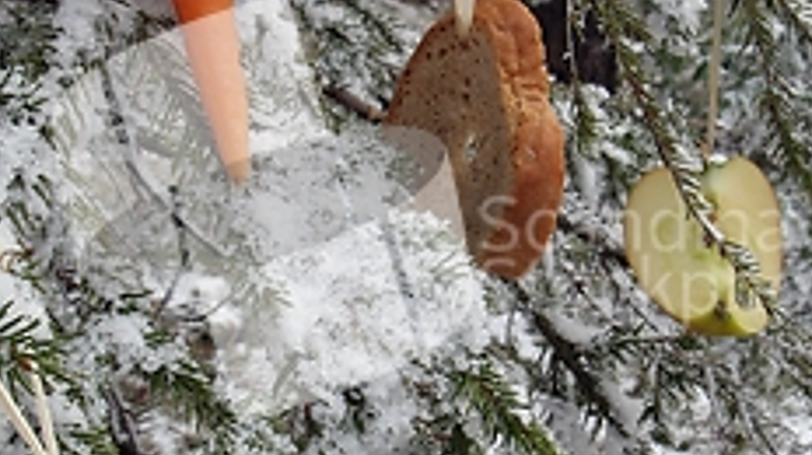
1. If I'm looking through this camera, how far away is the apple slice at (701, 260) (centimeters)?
about 86.3 cm
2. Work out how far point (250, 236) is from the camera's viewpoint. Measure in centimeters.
about 73.9 cm
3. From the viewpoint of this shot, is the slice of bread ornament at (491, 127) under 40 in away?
yes
